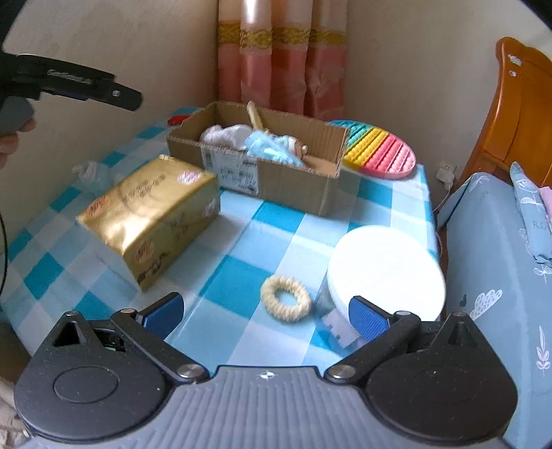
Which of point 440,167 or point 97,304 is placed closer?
point 97,304

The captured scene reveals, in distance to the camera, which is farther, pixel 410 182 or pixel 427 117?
pixel 427 117

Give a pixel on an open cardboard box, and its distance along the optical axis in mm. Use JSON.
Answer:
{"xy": [276, 176], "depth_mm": 283}

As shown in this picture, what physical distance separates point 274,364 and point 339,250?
10.4cm

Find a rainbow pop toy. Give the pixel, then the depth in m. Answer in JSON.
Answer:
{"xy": [380, 150], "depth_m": 0.422}

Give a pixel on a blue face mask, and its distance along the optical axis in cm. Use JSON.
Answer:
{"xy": [267, 147], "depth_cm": 30.4}

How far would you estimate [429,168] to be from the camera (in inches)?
39.49

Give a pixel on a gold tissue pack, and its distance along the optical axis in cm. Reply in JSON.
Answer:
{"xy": [152, 211], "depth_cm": 21.4}

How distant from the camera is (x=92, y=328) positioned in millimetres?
72

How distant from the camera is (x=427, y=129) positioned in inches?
34.96

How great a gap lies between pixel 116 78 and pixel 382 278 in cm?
50.2

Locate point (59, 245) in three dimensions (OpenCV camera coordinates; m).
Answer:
(-0.271, 0.011, 0.251)

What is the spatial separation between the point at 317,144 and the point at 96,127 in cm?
38.3

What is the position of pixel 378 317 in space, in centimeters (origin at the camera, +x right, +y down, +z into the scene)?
(4.8, 3.5, 10.0)

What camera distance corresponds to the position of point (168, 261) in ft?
0.79

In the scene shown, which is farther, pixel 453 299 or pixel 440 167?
pixel 440 167

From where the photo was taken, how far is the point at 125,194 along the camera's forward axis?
0.23m

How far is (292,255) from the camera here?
266 millimetres

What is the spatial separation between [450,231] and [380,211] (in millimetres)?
752

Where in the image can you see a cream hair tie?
(285,299)

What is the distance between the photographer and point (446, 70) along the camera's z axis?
67.1cm

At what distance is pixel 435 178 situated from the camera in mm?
1012

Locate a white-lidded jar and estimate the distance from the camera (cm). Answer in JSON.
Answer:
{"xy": [386, 271], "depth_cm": 17.2}
